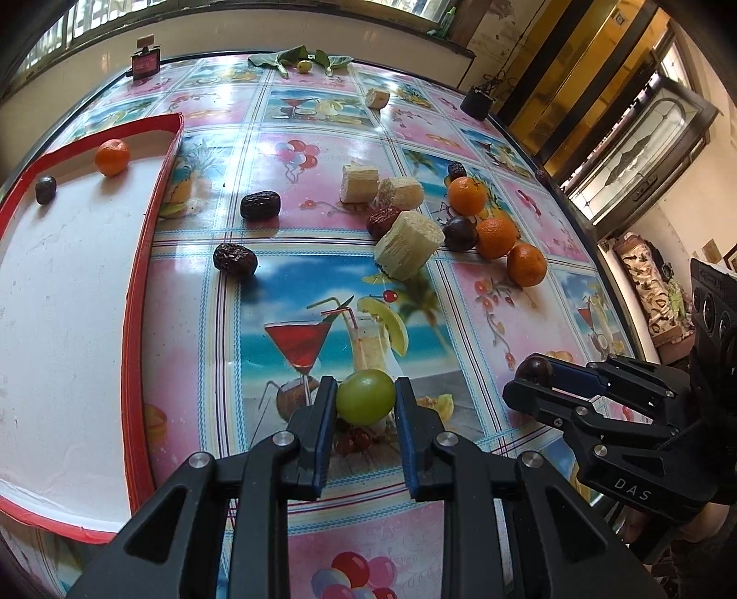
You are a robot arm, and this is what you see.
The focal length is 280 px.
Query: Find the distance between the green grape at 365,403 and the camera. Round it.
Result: 11cm
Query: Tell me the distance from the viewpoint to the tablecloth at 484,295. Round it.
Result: 20cm
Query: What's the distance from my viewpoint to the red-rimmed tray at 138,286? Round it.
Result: 10cm
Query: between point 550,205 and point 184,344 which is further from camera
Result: Point 550,205
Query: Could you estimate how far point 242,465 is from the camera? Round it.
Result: 7cm
